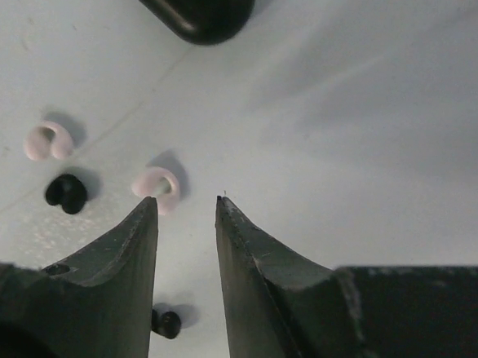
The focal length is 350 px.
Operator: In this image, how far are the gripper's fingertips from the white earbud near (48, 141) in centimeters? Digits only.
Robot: 10
